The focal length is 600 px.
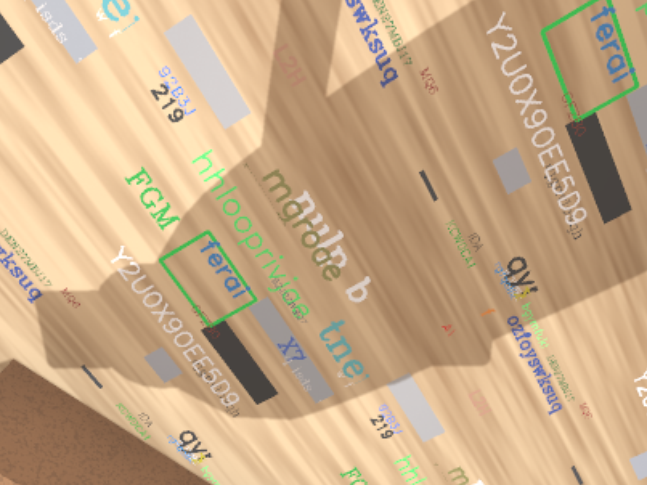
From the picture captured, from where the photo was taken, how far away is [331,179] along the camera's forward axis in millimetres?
246

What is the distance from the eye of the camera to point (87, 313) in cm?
26.2

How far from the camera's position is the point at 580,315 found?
0.268 m

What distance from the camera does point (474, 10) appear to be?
9.01 inches

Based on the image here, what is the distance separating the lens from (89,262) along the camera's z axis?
0.255 m

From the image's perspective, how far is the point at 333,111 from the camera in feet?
0.782

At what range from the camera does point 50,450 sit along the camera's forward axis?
0.787ft

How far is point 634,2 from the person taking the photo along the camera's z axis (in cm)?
22.9

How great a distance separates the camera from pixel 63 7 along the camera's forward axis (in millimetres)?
225
